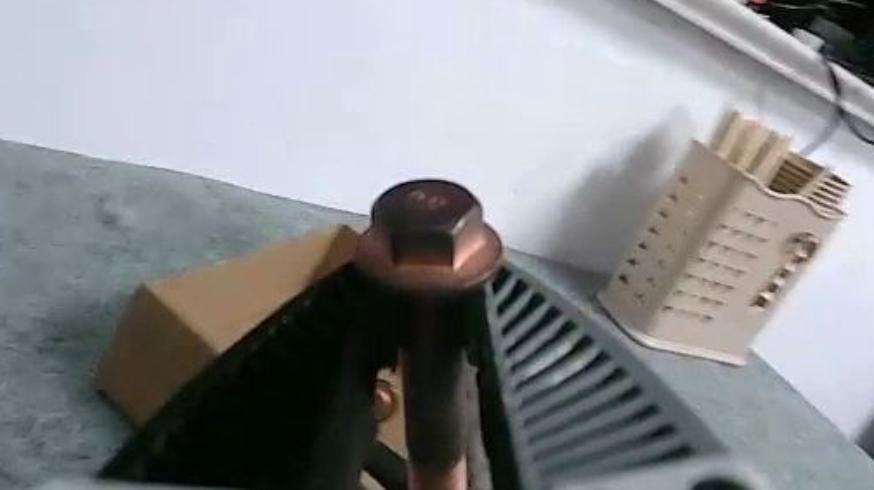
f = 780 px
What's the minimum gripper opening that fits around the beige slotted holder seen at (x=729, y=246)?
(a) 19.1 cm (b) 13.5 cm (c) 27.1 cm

(b)

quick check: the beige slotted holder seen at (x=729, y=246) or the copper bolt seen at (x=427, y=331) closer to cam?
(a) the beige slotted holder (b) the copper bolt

(b)

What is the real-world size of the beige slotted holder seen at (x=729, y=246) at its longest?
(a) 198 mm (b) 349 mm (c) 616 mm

(a)

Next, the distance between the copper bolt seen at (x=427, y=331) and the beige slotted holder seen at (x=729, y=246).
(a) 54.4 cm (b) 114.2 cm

(a)

